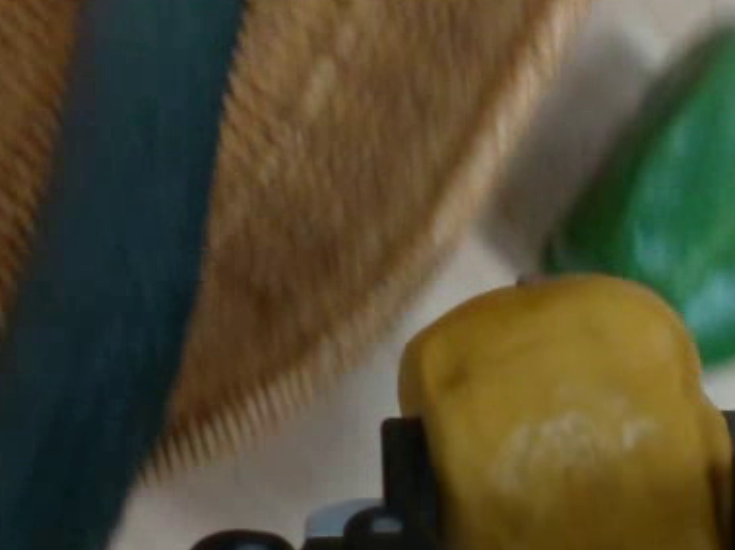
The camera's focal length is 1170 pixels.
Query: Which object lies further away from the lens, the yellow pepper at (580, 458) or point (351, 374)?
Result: Point (351, 374)
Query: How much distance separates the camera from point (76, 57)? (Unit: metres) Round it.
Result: Around 0.24 m
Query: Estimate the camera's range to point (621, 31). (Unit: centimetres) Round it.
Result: Around 35 cm
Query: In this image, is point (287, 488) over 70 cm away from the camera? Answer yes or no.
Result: No
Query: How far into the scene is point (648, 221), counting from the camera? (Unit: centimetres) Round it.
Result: Around 28 cm
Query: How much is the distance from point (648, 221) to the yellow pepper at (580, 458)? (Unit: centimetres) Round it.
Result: Around 12 cm
